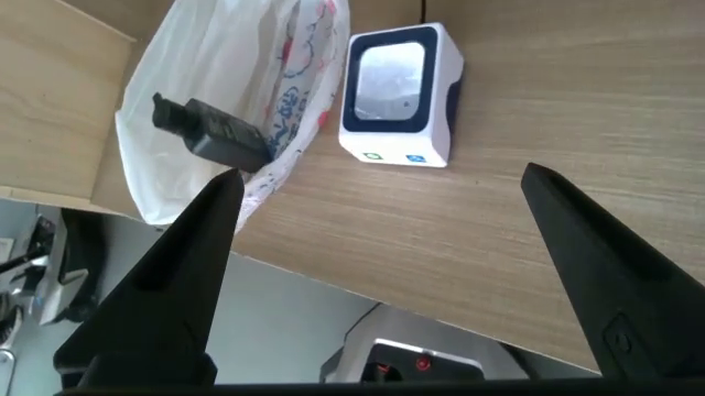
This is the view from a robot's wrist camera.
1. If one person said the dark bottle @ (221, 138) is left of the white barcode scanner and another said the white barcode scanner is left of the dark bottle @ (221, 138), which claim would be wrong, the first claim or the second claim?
The second claim.
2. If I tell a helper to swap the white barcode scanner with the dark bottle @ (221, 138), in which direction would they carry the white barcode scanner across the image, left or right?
Left.
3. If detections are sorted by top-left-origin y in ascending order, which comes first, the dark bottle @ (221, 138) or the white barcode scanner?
The white barcode scanner.
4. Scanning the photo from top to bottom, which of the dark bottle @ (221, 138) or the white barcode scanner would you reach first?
The white barcode scanner.
